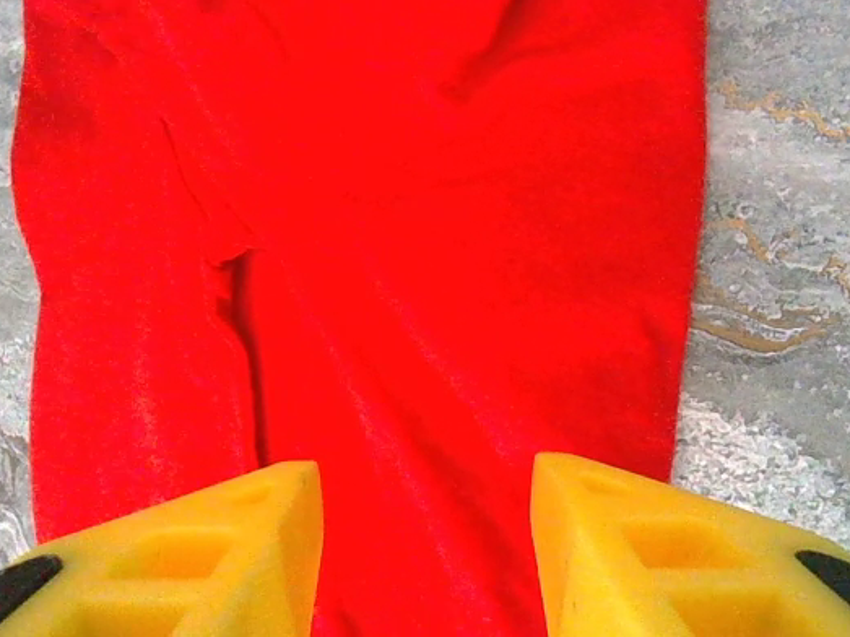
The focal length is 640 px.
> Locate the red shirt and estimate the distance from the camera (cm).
(385, 150), 17.8 centimetres
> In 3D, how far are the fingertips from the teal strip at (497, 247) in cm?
not found
